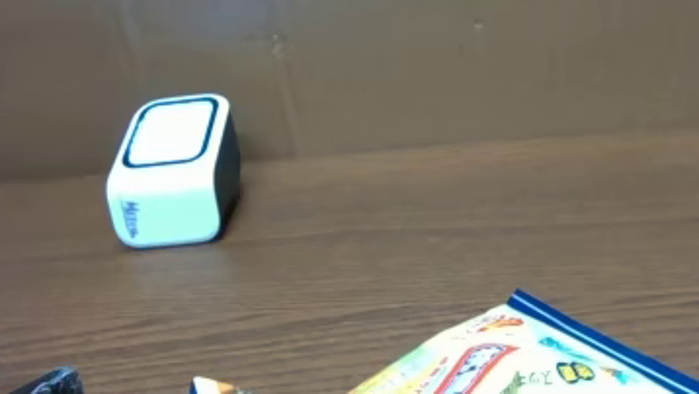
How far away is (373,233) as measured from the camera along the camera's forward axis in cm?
49.9

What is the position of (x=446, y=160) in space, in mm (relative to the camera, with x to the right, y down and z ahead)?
(93, -34, 596)

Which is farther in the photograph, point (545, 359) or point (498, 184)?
point (498, 184)

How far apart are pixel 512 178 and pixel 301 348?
25.2 centimetres

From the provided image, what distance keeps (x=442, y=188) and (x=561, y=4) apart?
0.650ft

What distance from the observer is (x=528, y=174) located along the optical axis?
1.789 ft

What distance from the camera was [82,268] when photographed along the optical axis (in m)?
0.523

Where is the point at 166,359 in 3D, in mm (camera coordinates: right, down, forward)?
(-112, 101, 404)

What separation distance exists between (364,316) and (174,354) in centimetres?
12.0

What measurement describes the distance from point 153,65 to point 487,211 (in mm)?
367

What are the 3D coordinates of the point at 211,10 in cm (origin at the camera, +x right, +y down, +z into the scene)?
(-13.0, -17.8, 60.7)

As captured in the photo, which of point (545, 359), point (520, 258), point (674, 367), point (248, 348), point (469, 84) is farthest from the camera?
point (469, 84)

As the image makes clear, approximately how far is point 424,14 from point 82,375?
40.2 centimetres

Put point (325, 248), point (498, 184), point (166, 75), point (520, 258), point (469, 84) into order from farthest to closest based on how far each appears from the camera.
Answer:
point (166, 75), point (469, 84), point (498, 184), point (325, 248), point (520, 258)

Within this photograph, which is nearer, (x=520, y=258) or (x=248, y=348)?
(x=248, y=348)

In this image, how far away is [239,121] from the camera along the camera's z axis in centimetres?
65.8

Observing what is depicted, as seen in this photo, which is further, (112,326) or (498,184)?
(498,184)

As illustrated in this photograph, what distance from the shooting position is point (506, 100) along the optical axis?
23.69 inches

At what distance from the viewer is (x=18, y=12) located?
64.0 cm

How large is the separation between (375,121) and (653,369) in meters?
0.387

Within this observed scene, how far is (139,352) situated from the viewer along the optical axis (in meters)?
0.415

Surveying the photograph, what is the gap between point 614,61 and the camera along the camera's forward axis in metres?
0.568

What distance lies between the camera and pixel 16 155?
28.40 inches
